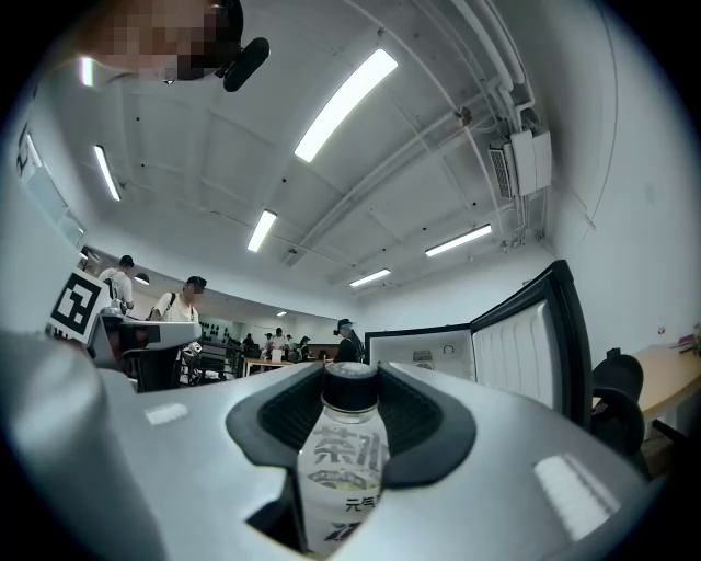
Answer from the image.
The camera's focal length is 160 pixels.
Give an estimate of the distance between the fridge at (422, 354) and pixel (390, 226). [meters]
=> 3.01
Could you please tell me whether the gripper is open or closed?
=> The gripper is closed around a bottle.
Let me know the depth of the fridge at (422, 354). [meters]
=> 0.70
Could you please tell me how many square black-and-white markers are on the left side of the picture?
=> One marker
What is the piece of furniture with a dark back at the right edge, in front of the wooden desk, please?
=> A black chair
